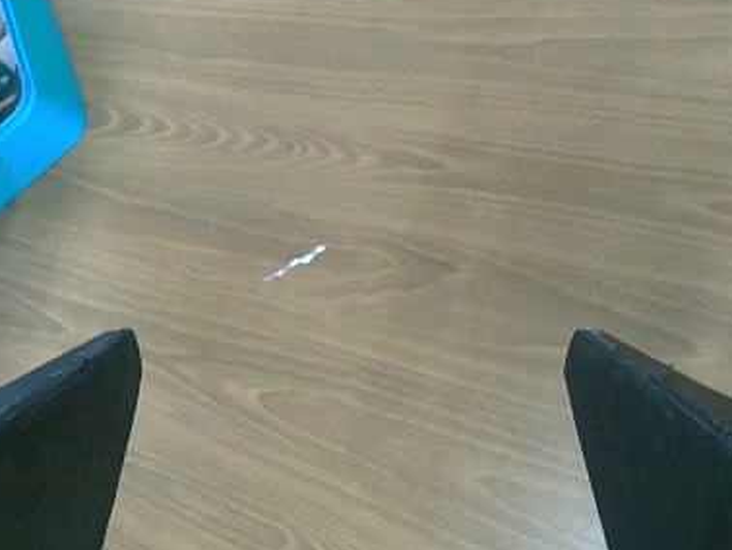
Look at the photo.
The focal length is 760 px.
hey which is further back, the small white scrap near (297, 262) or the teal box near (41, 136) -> teal box
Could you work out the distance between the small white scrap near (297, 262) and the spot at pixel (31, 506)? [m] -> 0.367
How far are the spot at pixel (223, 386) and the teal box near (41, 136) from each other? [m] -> 0.244
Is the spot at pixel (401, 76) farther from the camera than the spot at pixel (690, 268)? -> Yep.
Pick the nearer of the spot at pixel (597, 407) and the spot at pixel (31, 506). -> spot at pixel (31, 506)
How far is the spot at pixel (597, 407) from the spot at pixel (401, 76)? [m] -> 0.353
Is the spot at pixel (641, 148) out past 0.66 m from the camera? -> Nope.
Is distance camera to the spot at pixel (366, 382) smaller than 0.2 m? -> Nope.
